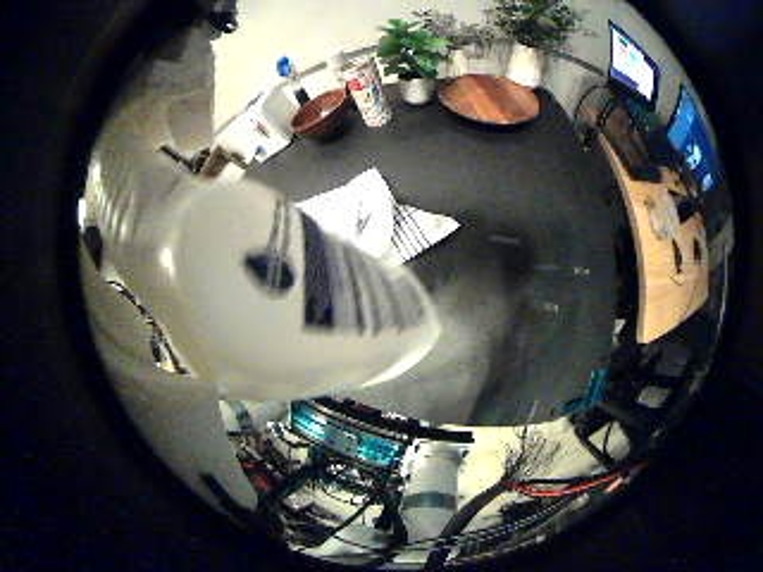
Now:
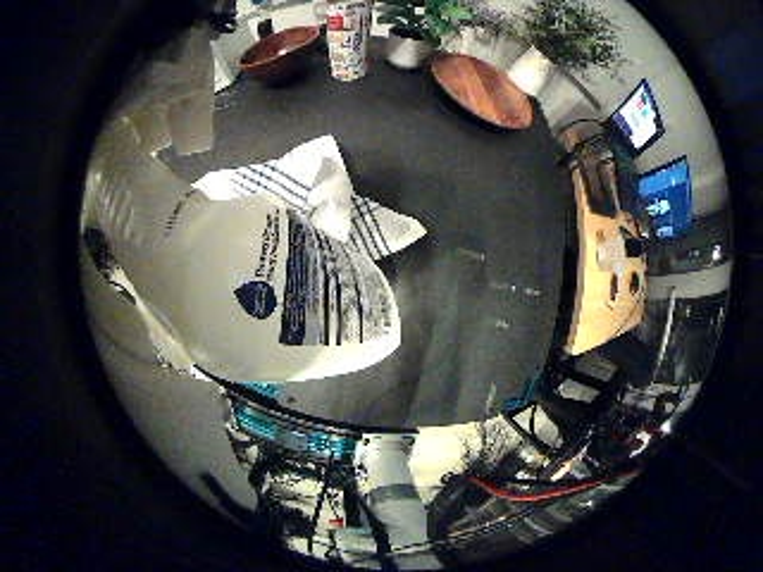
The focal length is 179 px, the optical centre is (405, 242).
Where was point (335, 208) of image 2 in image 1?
[380, 217]
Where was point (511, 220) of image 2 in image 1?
[543, 204]
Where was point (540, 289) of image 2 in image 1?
[589, 268]
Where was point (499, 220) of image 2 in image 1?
[531, 206]
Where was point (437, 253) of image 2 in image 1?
[475, 244]
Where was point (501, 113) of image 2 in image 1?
[507, 112]
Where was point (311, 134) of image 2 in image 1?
[358, 170]
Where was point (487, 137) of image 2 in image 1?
[504, 137]
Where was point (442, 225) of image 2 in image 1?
[479, 221]
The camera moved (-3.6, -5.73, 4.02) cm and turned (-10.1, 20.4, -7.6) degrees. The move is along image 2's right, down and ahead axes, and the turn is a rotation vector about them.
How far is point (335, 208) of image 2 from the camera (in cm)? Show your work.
Same point in image 1: (380, 217)
Lens distortion: small
Without the rotation = (380, 217) rotated by (10.1, -20.4, 7.6) degrees = (312, 170)
Shift in y = 170 - 208 = -38 px
Pixels from centre = 170 - 242 = -72 px
Depth = (focal length · move down - pixels from centre · move ahead) / shift = (179 · (-5.73) - (-72) · 4.02) / (-38) = (-1025.67 - (-289.44)) / (-38) = -736.23 / (-38) = 19.4 cm
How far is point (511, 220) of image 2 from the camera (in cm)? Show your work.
Same point in image 1: (543, 204)
Lens distortion: too large to triangulate
Depth ≈ 29.9 cm
